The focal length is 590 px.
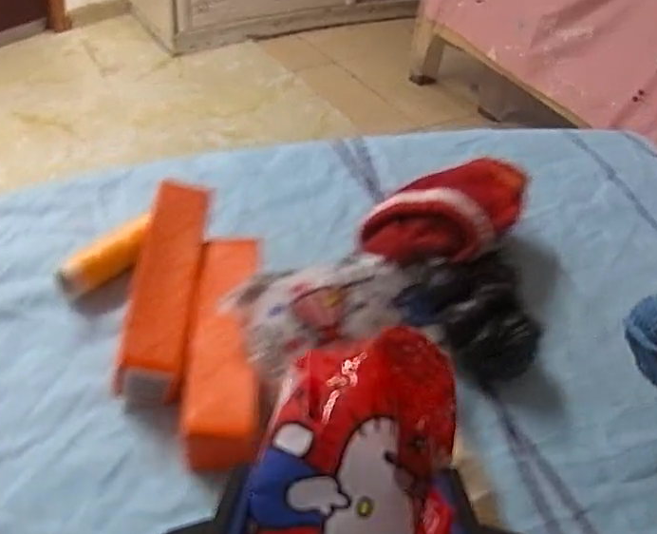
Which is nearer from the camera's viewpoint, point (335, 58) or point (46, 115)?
point (46, 115)

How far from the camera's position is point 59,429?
197 millimetres

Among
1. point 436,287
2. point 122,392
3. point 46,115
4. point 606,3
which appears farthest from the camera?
point 46,115

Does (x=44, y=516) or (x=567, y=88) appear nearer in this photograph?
(x=44, y=516)

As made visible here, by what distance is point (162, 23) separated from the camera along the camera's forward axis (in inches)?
80.87

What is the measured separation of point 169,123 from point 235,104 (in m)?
0.227

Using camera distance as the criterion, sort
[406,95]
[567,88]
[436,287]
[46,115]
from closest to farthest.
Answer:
1. [436,287]
2. [567,88]
3. [46,115]
4. [406,95]

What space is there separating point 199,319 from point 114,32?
7.906 feet

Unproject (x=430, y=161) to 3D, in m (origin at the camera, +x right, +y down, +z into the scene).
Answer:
(0.059, -0.062, 0.335)

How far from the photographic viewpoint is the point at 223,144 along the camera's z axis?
166.5 cm

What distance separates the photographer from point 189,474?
7.49 inches

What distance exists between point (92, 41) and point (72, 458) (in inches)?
93.87

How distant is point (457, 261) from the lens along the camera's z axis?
23.7cm

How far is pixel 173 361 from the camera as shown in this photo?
196 millimetres

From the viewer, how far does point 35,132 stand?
66.25 inches

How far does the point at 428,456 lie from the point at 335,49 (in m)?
2.241

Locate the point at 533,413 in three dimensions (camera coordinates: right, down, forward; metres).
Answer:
(0.083, 0.058, 0.221)

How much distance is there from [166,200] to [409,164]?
14.8cm

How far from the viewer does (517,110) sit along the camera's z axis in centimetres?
185.9

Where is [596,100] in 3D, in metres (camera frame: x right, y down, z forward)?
(0.712, -0.470, 1.424)

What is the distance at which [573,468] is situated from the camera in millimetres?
203

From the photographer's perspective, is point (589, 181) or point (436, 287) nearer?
point (436, 287)

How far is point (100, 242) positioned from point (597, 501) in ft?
0.760
